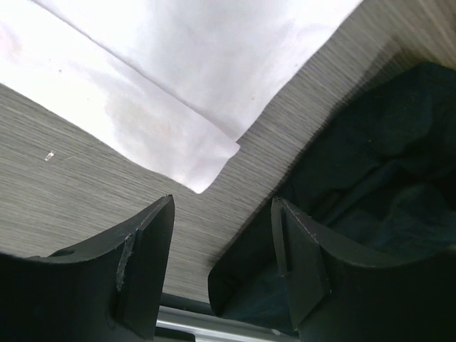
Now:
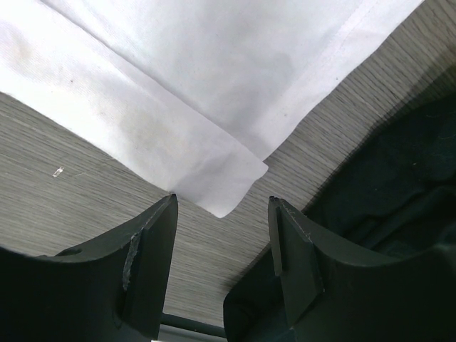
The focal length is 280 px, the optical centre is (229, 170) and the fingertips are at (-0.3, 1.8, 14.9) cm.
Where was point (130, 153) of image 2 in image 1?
[115, 136]
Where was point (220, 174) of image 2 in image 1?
[197, 154]
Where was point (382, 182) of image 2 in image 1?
[344, 158]
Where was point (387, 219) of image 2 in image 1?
[350, 191]
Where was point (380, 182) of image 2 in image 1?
[341, 158]
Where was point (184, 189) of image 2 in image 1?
[165, 169]
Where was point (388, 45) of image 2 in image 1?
[340, 35]
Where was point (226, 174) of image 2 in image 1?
[202, 154]
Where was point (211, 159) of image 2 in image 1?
[188, 141]
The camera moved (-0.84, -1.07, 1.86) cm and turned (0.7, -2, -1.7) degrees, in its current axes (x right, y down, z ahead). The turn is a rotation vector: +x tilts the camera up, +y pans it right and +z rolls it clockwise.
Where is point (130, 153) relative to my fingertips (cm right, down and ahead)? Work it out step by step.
Match in image 1: (115, 136)
Lens distortion: small
Without the rotation = (115, 136) rotated by (-0.7, 2, 1.7) degrees = (127, 137)
Parallax in y = 137 - 153 = -16 px
Pixels from centre = 137 - 170 = -33 px
Depth = (focal length * move down - pixels from centre * move ahead) / parallax = (280 * (-1.07) - (-33) * 1.86) / (-16) = (-299.6 - (-61.38)) / (-16) = -238.22 / (-16) = 14.9 cm
Right of the camera = (x - centre x) * depth / focal length = (130 - 229) * 14.9 / 280 = -5.3 cm
Down from the camera = (y - centre y) * depth / focal length = (153 - 170) * 14.9 / 280 = -0.9 cm
From the fingertips = (right, down, depth) - fingertips = (-5.3, -0.9, 14.9) - (-0.3, 1.8, 14.9) = (-5.0, -2.7, 0.0) cm
Would closing now pinch that exact spot? no
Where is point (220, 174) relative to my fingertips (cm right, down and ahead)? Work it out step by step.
Match in image 1: (197, 154)
Lens distortion: small
Without the rotation = (197, 154) rotated by (-0.7, 2, 1.7) degrees = (207, 157)
Parallax in y = 157 - 174 = -17 px
Pixels from centre = 157 - 170 = -13 px
Depth = (focal length * move down - pixels from centre * move ahead) / parallax = (280 * (-1.07) - (-13) * 1.86) / (-17) = (-299.6 - (-24.18)) / (-17) = -275.42 / (-17) = 16.2 cm
Right of the camera = (x - centre x) * depth / focal length = (220 - 229) * 16.2 / 280 = -0.5 cm
Down from the camera = (y - centre y) * depth / focal length = (174 - 170) * 16.2 / 280 = 0.2 cm
From the fingertips = (right, down, depth) - fingertips = (-0.5, 0.2, 16.2) - (-0.3, 1.8, 14.9) = (-0.2, -1.6, 1.3) cm
Would closing now pinch that exact spot? no
